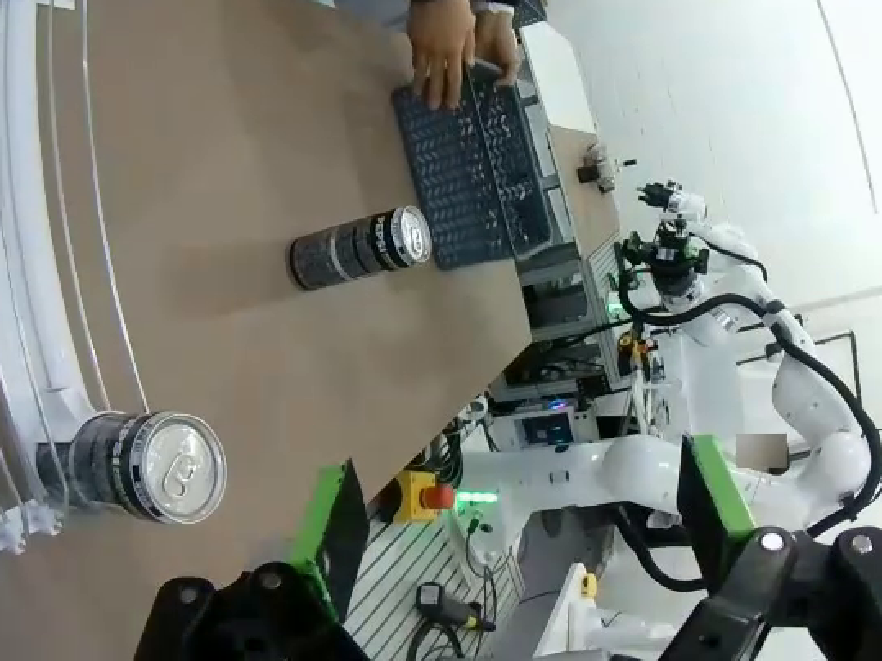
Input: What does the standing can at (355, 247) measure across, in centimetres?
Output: 5.3 cm.
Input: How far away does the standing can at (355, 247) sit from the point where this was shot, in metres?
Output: 0.538 m.
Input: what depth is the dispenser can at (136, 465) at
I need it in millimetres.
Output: 229 mm.
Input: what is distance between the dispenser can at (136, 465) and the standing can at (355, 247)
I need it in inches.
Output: 13.2 in.
